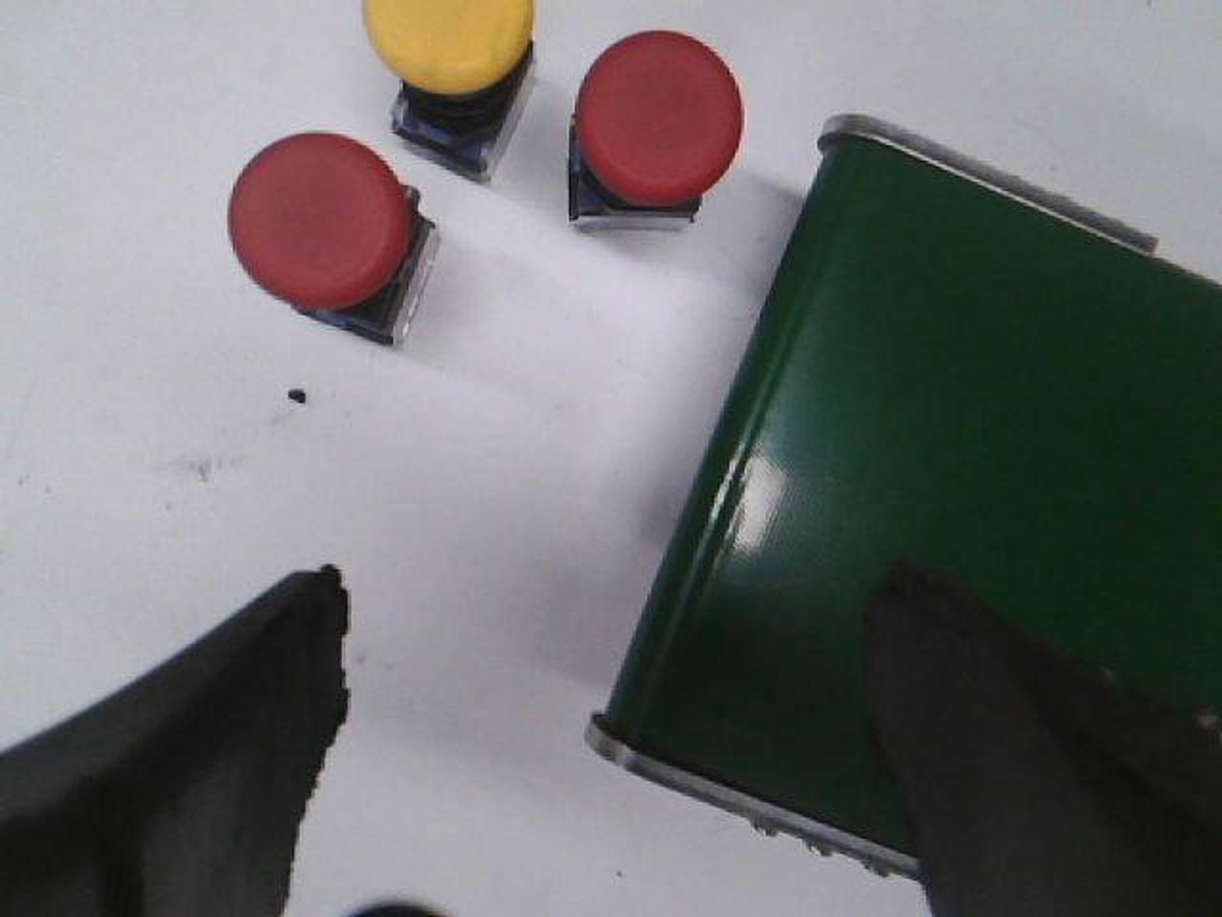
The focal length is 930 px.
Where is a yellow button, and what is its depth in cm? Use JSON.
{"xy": [447, 46], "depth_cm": 21.0}
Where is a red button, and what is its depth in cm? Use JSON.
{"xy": [319, 214], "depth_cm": 20.7}
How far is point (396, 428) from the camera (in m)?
0.28
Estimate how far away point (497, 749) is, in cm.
27.9
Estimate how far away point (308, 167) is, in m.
0.21
